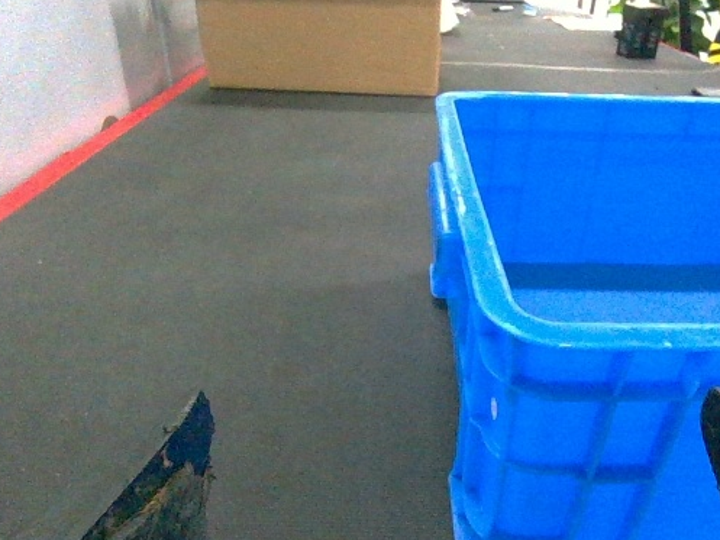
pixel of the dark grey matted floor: (252,284)
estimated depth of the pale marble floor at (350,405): No pale marble floor in view.
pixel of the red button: Not in this picture.
